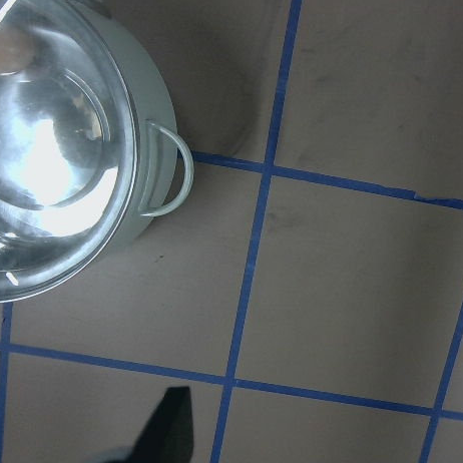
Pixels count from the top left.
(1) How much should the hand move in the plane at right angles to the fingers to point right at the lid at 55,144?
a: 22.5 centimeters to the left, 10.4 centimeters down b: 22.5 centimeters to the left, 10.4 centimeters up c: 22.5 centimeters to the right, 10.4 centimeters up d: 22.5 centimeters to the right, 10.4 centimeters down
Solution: b
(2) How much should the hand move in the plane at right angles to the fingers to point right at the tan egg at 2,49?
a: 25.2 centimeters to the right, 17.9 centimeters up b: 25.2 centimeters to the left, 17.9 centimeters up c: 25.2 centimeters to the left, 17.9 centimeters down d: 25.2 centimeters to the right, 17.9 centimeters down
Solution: b
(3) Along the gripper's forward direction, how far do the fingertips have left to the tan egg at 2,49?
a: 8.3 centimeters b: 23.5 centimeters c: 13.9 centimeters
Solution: b
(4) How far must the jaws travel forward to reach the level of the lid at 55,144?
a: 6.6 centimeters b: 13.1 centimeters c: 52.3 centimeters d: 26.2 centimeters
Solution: d
